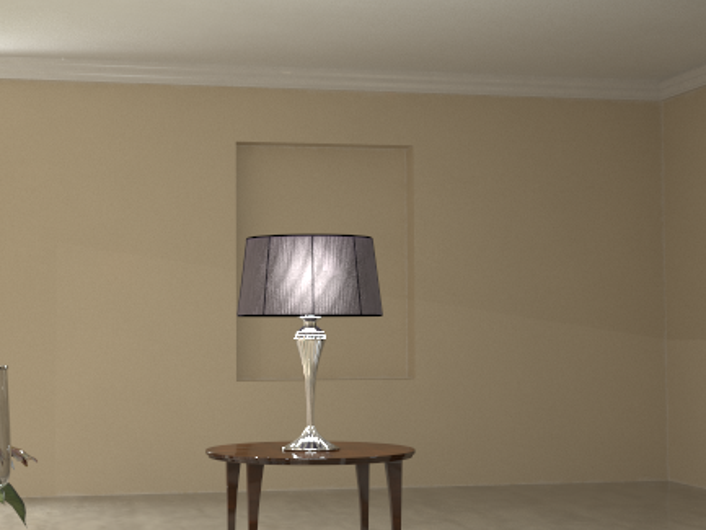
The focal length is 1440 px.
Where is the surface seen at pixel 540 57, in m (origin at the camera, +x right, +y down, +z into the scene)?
(1.02, -1.13, 7.91)

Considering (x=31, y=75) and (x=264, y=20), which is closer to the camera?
(x=264, y=20)

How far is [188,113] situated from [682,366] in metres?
3.18

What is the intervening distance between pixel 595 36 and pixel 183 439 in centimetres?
306

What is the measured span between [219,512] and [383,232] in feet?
6.93

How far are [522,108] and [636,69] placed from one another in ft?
2.23

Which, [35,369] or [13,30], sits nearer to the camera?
[13,30]

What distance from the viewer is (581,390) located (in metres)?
8.48

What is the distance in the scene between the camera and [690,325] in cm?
834

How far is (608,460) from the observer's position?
27.9 feet

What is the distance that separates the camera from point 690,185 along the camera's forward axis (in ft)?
27.4

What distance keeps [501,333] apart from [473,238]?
0.57m

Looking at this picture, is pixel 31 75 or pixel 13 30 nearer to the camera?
pixel 13 30

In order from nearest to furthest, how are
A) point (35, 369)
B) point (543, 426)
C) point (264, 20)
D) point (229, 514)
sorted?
point (229, 514) < point (264, 20) < point (35, 369) < point (543, 426)

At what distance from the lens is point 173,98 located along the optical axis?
26.1 ft

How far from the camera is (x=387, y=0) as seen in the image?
6.50 meters

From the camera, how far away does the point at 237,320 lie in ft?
26.7

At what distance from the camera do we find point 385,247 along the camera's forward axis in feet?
27.5

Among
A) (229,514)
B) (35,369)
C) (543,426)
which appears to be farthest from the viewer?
(543,426)

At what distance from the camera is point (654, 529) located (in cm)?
651

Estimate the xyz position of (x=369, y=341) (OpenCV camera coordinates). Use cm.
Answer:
(9, 44, 833)

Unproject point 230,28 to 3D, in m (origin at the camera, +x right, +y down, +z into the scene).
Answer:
(-0.60, -1.16, 7.06)

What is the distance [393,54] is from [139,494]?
275 cm
